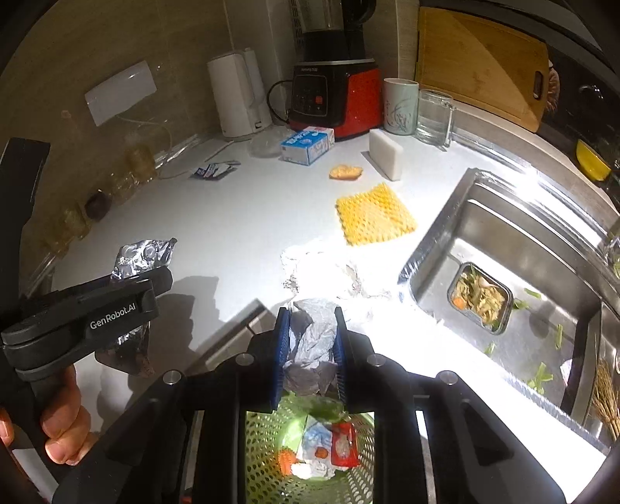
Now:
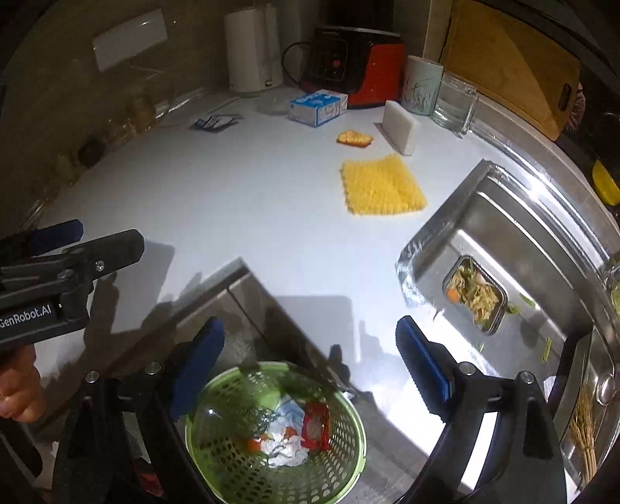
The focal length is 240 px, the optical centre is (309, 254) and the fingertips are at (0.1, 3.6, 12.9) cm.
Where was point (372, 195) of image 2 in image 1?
[367, 226]
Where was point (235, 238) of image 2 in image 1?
[248, 282]
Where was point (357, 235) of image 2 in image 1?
[358, 265]
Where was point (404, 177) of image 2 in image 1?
[394, 203]
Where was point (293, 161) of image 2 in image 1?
[292, 203]
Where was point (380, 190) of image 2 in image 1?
[374, 220]
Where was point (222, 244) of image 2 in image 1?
[237, 288]
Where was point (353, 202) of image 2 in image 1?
[351, 235]
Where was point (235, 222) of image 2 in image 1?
[246, 267]
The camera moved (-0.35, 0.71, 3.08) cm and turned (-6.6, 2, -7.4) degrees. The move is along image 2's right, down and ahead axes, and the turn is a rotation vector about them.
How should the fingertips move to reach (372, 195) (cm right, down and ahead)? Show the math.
Match in image 1: (367, 226)
Lens distortion: too large to triangulate
Estimated depth ≈ 26.6 cm
Right of the camera ≈ 7.3 cm
Down from the camera ≈ -6.9 cm
From the fingertips = (right, down, depth) - fingertips = (7.3, -6.9, 26.6) - (0.1, 3.6, 12.9) = (7.2, -10.5, 13.7) cm
Between the fingers? no
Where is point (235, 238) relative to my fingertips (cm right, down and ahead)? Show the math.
Match in image 1: (248, 282)
Lens distortion: small
Without the rotation = (248, 282) rotated by (6.6, -2, 7.4) degrees = (238, 246)
Parallax in y = 246 - 238 = 8 px, too small to triangulate
Estimated depth ≈ 24.8 cm
Right of the camera ≈ -8.0 cm
Down from the camera ≈ -1.8 cm
From the fingertips = (right, down, depth) - fingertips = (-8.0, -1.8, 24.8) - (0.1, 3.6, 12.9) = (-8.1, -5.4, 11.9) cm
Between the fingers? no
